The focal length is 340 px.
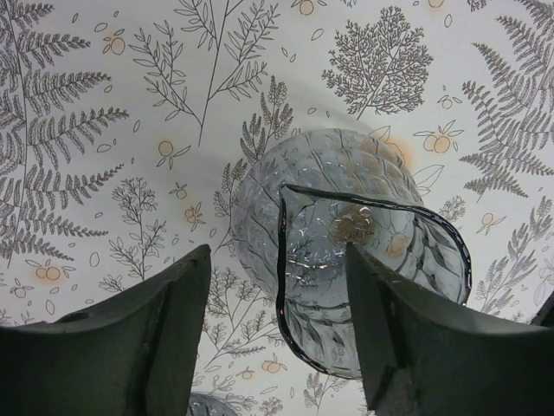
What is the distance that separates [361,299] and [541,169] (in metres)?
0.187

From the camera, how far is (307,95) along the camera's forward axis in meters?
0.192

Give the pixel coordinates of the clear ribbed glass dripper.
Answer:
[313, 251]

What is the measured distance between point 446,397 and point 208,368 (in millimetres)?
214

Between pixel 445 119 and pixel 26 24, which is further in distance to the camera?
pixel 445 119

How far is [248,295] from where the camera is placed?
22.9cm

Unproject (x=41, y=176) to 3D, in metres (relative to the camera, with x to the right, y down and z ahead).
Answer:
(-0.134, -0.018, 0.188)

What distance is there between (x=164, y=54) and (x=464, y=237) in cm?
22.2

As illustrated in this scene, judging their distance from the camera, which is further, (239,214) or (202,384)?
(202,384)

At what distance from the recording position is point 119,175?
19.3 cm

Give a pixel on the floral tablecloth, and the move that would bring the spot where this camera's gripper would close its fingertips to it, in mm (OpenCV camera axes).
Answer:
(105, 130), offset (-95, -63, 35)

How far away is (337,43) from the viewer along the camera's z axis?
0.185m

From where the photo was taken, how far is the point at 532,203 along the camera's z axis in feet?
0.766

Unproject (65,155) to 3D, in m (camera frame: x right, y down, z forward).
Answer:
(-0.120, -0.030, 0.186)

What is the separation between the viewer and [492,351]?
0.157ft

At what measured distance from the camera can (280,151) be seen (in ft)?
0.639

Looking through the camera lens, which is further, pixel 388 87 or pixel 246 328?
pixel 246 328

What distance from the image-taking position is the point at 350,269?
0.467 ft

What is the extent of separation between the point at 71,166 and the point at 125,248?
0.056 meters
